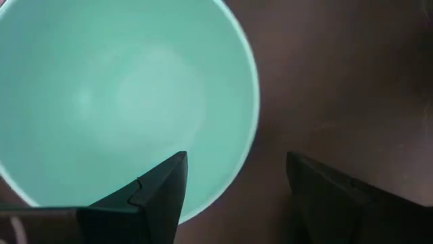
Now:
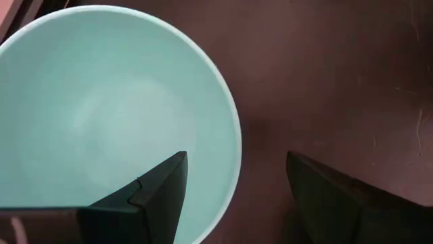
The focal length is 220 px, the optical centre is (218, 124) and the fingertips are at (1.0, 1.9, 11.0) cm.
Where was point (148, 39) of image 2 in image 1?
[164, 0]
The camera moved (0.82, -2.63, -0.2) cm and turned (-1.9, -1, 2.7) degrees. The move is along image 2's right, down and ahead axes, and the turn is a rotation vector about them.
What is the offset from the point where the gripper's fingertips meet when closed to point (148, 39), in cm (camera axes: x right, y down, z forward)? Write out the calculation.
Same point in image 1: (164, 0)
Lens distortion: small
Without the rotation = (164, 0) rotated by (1.9, 1, -2.7) degrees = (161, -7)
Disparity in y = -7 - 39 = -46 px
Pixels from centre = -7 - 124 = -131 px
Depth = (focal length * move down - pixels from centre * move ahead) / disparity = (220 * (-2.63) - (-131) * (-0.2)) / (-46) = (-578.6 - 26.2) / (-46) = -604.8 / (-46) = 13.1 cm
Right of the camera = (x - centre x) * depth / focal length = (148 - 218) * 13.1 / 220 = -4.2 cm
Down from the camera = (y - centre y) * depth / focal length = (39 - 124) * 13.1 / 220 = -5.1 cm
From the fingertips = (right, down, depth) - fingertips = (-4.2, -5.1, 13.1) - (1.0, 1.9, 11.0) = (-5.2, -7.0, 2.1) cm
Is that point where the fingertips would close? no
